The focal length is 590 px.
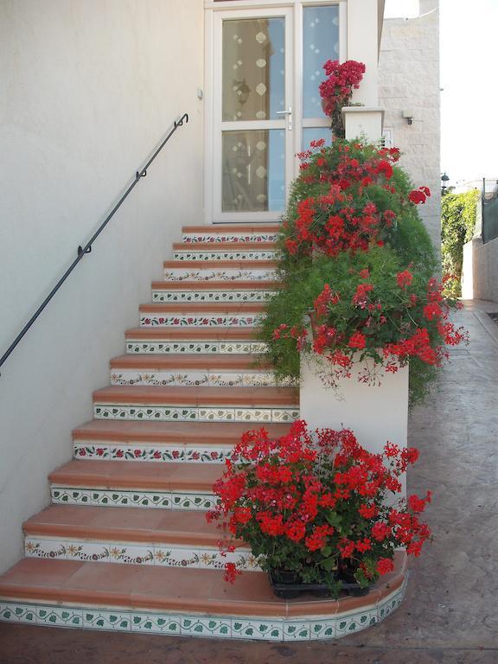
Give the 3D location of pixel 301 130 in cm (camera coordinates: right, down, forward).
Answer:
(54, -208, 607)

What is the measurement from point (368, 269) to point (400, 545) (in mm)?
1278

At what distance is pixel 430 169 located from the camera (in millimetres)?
8992

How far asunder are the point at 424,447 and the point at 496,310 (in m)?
6.13

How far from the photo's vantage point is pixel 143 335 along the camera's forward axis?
414cm

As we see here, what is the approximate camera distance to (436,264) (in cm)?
367

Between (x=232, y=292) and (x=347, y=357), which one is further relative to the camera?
(x=232, y=292)

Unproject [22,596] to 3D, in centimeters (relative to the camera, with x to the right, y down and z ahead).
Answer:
(-95, 112, 248)

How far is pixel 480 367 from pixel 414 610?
16.1 feet

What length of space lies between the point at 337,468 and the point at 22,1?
8.54 feet

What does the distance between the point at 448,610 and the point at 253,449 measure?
3.53ft

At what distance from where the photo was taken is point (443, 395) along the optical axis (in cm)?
600

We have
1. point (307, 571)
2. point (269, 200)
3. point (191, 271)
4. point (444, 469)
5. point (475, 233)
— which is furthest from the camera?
point (475, 233)

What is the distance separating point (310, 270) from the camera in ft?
10.7

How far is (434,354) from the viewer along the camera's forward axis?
2.46 metres

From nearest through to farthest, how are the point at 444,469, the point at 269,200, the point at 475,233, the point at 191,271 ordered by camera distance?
the point at 444,469 < the point at 191,271 < the point at 269,200 < the point at 475,233

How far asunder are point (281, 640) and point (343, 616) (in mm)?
263

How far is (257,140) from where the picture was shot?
20.4 feet

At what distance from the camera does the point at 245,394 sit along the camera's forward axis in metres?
3.44

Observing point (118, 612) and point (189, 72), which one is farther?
point (189, 72)

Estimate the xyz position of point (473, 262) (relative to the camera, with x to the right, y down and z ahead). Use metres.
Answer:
(4.89, -1.52, 12.82)

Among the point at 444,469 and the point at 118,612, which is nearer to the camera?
the point at 118,612

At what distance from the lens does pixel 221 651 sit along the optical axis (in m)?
2.26
